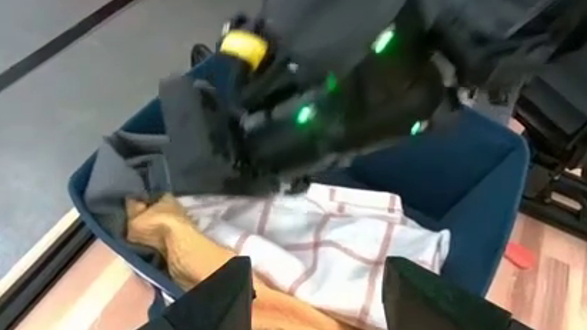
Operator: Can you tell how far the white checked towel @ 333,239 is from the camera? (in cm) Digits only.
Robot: 40.5
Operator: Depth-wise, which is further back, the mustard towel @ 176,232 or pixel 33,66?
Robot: pixel 33,66
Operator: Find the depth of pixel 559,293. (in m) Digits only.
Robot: 0.477
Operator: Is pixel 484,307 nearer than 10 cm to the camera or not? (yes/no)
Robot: yes
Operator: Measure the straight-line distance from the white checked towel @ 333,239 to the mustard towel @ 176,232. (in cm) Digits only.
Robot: 14.1
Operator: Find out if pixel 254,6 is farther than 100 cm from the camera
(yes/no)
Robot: yes
